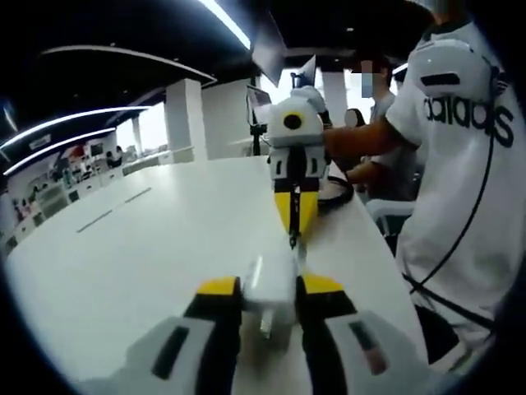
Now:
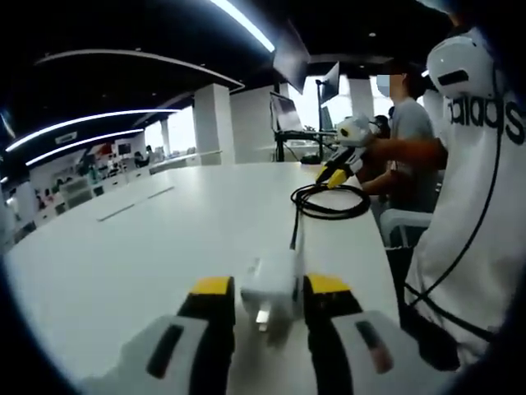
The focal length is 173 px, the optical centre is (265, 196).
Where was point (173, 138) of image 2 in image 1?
[144, 136]
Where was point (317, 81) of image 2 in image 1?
[292, 74]
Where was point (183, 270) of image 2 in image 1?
[181, 282]
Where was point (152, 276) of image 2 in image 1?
[148, 292]
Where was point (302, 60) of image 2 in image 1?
[278, 53]
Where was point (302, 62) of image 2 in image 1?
[279, 56]
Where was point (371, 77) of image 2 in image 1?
[345, 70]
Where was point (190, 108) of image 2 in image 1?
[161, 104]
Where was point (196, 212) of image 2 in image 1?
[180, 215]
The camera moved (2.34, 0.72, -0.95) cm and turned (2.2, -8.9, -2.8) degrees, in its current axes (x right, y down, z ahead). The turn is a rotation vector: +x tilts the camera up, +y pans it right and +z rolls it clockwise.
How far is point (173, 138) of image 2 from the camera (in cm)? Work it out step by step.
Match in image 1: (144, 136)
Lens distortion: too large to triangulate
Depth ≈ 514.7 cm
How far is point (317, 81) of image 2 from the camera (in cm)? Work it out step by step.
Match in image 1: (292, 74)
Lens distortion: too large to triangulate
Depth ≈ 140.7 cm
